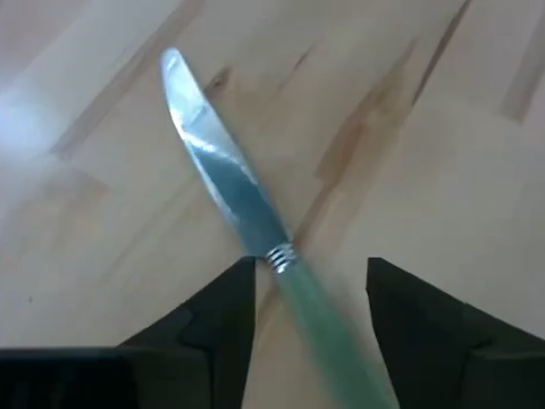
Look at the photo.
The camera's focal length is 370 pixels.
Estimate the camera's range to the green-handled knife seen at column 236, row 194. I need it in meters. 0.149
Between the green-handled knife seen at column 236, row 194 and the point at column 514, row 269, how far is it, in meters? 0.108
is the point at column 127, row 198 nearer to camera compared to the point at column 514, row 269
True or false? false
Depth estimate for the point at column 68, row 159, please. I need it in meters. 0.163
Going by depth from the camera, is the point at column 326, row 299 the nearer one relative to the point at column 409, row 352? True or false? false
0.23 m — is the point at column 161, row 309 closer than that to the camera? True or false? true
